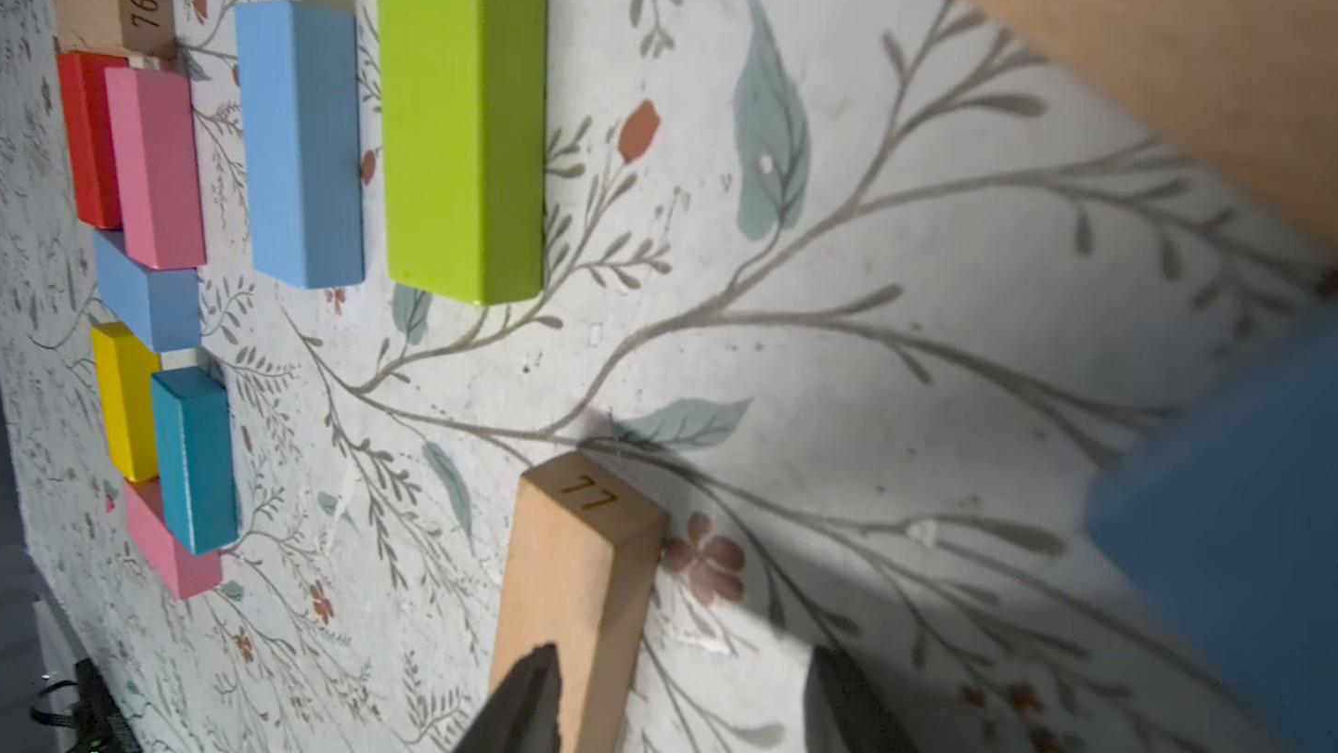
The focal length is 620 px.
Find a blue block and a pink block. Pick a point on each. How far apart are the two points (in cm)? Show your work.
Blue block: at (293, 40), depth ≈ 13.6 cm
Pink block: at (151, 98), depth ≈ 20.0 cm
Difference across the image ≈ 8.7 cm
Depth difference = 20.0 - 13.6 = 6.4 cm
Straight-line distance = √(difference across the image² + depth difference²) = √(8.7² + 6.4²) = 10.8 cm
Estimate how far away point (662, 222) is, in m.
0.103
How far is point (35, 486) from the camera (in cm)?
50.4
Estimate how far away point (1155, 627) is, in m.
0.071
